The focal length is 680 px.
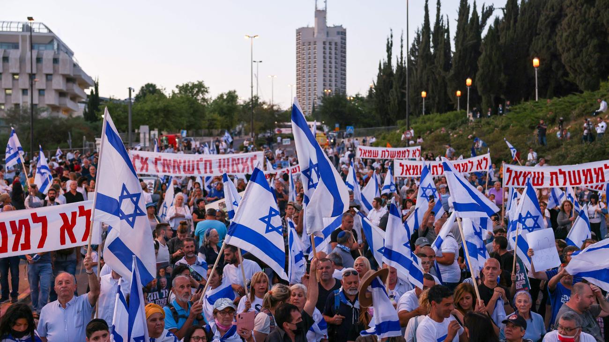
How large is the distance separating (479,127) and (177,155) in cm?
2934

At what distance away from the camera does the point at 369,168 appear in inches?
1022

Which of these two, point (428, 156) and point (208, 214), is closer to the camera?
point (208, 214)

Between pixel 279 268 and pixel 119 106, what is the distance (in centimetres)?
6610

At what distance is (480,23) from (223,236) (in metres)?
47.0

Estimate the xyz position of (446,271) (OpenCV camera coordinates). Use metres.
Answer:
(1.73, 1.23, 8.23)

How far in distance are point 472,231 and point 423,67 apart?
4885 centimetres

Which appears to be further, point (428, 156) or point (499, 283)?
point (428, 156)

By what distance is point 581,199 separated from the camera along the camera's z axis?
51.9 feet

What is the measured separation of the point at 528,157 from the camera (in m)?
26.5

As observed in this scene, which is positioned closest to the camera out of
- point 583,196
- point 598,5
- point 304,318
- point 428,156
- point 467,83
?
point 304,318

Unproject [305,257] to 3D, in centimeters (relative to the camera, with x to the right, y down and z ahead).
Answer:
(1, 132, 1032)

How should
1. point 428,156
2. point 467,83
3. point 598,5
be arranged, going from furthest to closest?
point 467,83, point 598,5, point 428,156

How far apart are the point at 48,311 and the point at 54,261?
351cm

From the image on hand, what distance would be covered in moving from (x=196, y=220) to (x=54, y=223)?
532 cm

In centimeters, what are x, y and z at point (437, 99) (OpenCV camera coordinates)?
(1094, -588, 5547)

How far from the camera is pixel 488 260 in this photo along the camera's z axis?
22.9 ft

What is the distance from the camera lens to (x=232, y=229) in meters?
6.68

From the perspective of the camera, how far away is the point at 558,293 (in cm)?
739

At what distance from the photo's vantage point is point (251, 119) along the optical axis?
55.0 metres

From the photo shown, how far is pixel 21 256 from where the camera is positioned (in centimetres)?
1178

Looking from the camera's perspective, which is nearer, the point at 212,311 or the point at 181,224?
the point at 212,311

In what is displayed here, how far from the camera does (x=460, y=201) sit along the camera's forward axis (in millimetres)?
8094
